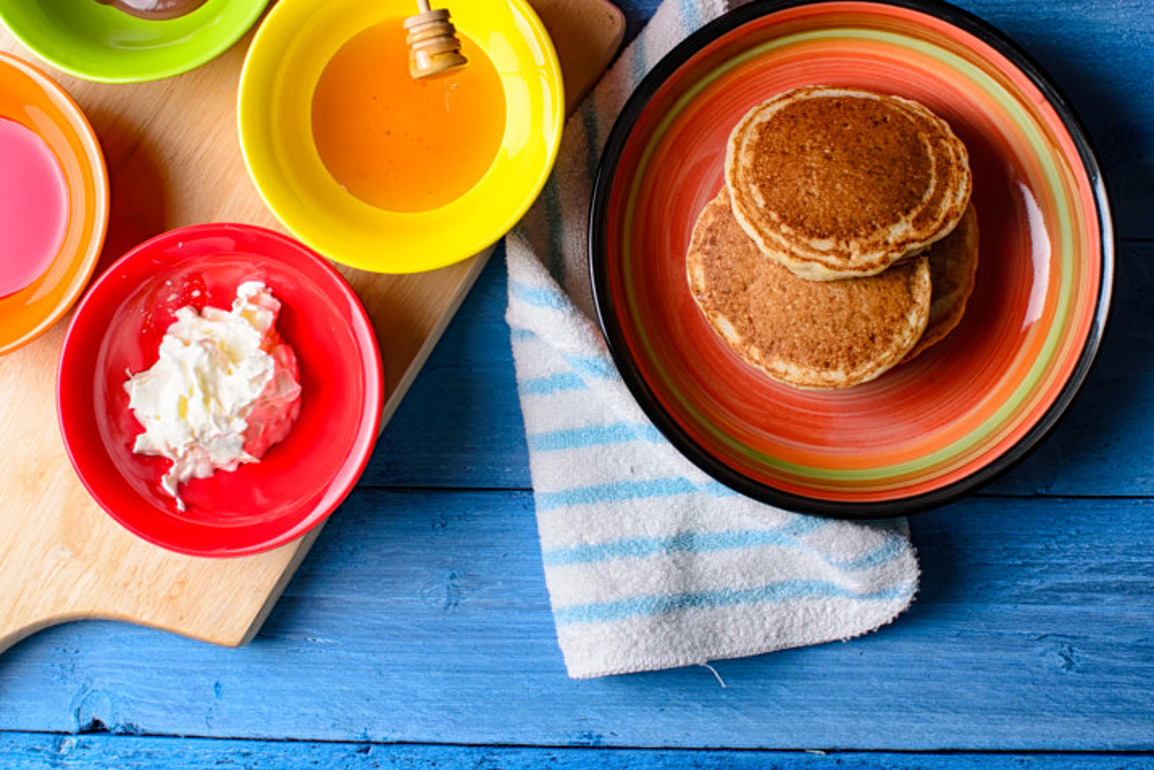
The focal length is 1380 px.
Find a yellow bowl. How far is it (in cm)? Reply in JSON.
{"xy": [317, 49], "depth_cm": 55.1}
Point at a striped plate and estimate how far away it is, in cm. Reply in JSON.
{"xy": [927, 393], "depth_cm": 53.3}
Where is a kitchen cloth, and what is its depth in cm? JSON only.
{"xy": [625, 477], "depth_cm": 55.8}
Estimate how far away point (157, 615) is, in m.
0.557
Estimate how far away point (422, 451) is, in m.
0.580
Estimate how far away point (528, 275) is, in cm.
54.7
